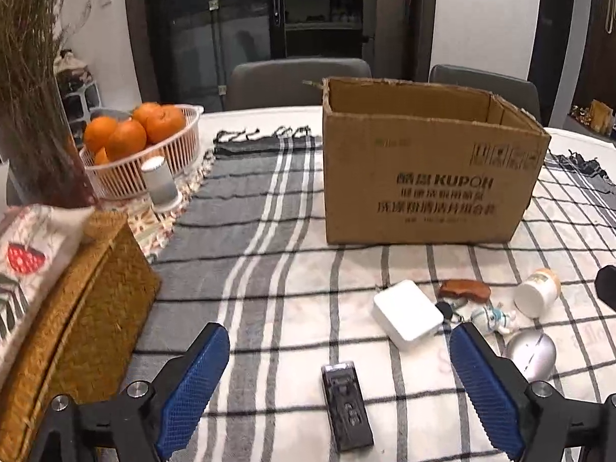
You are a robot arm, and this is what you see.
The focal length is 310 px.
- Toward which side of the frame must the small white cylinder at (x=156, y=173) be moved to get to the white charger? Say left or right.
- right
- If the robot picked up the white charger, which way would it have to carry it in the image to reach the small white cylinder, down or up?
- up
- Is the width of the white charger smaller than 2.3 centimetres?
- no
